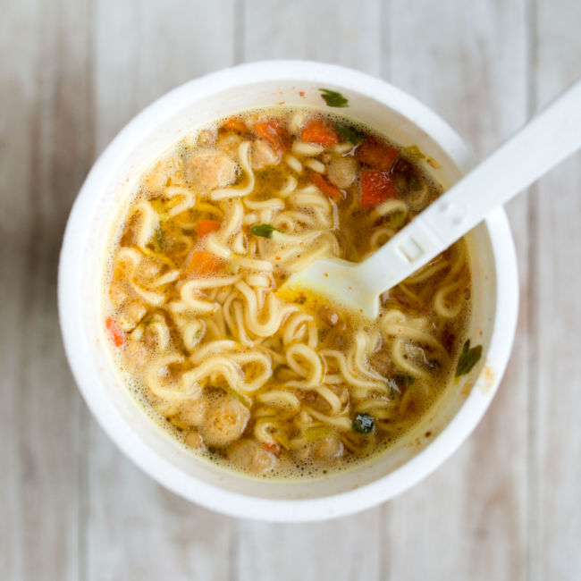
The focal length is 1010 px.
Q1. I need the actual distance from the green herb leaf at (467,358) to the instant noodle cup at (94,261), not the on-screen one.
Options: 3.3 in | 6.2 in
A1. 3.3 in

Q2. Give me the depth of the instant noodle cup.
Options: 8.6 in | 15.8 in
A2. 8.6 in

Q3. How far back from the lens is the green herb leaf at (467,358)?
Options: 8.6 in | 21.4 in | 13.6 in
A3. 8.6 in

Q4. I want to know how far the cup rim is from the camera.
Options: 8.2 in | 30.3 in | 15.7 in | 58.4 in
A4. 8.2 in

